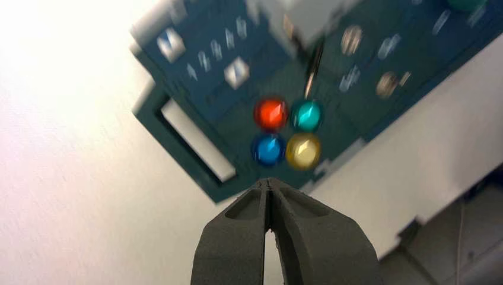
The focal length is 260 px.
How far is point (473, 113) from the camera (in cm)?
33.0
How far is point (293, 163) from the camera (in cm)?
24.4
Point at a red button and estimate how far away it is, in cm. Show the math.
Location: (271, 110)
Edge pixels: (254, 114), (287, 114)
Size in the image = 287 - 254 = 33 px
Physical size ≈ 3.0 cm
Depth = focal length × physical size / size in the image = 260 × 3.0 / 33 = 23.6 cm
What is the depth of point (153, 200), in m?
0.338
